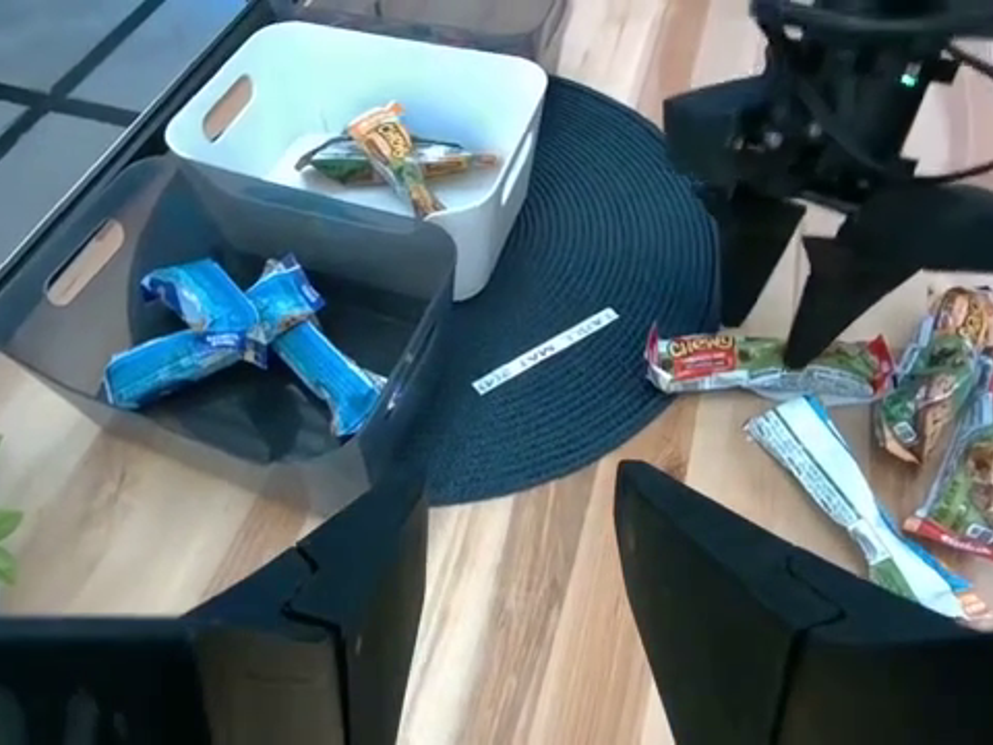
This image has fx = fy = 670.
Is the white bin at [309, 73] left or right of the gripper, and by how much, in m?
left 0.117m
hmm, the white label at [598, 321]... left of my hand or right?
right
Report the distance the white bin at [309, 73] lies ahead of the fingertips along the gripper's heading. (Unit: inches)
15.8in
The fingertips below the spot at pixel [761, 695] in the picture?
no
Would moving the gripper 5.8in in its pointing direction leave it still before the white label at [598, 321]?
yes
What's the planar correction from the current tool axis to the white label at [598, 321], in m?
right 0.068m and down 0.047m
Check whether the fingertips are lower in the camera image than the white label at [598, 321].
yes
